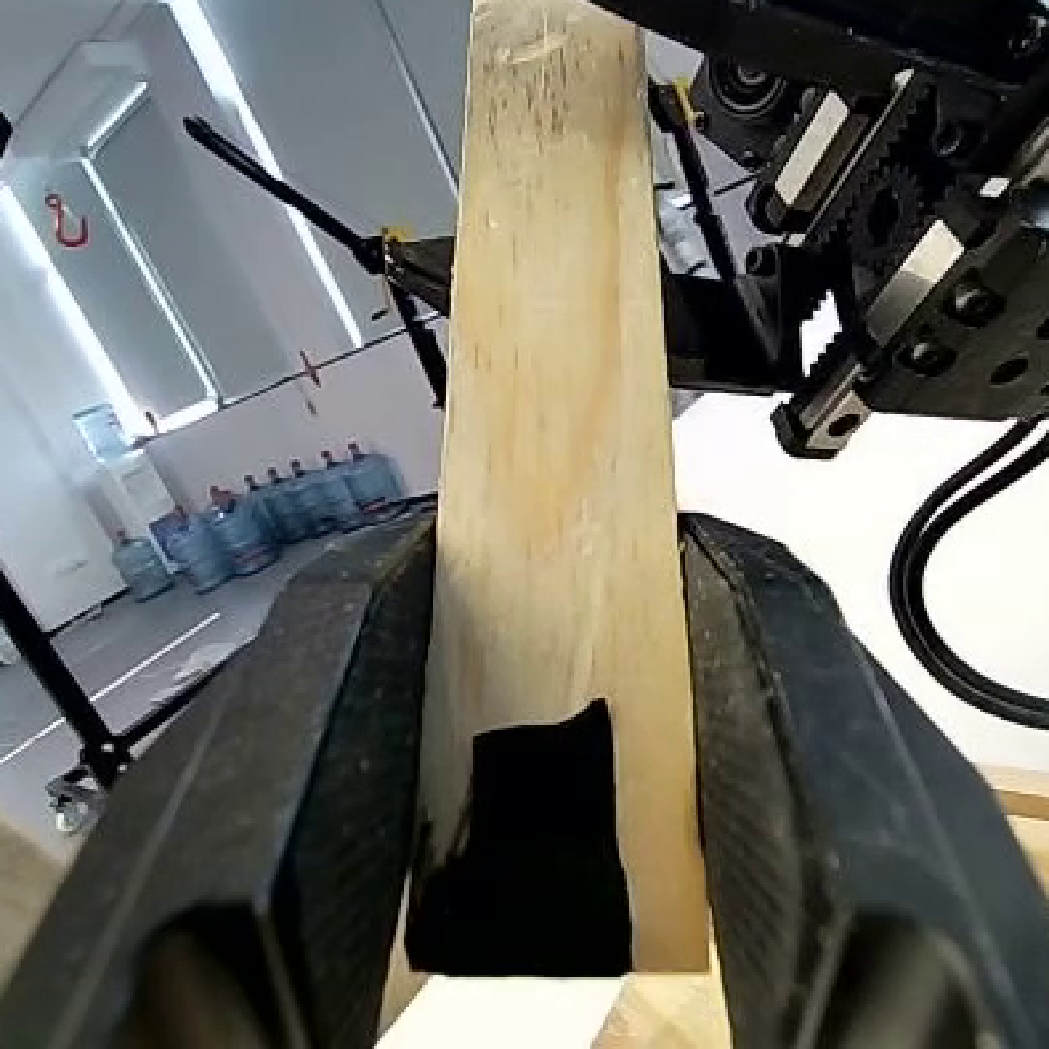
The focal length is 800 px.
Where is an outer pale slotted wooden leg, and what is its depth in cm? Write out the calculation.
Pixel: (556, 529)
Edges: (441, 474), (669, 457)
Apparent size = √((669 − 441)² + (474 − 457)²) = 229 px
Physical size ≈ 2.7 cm
Depth = focal length × physical size ÷ apparent size = 800 × 2.7 ÷ 229 = 9.4 cm
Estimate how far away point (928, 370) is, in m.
0.145
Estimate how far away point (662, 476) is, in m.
0.094
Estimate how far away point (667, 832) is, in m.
0.078
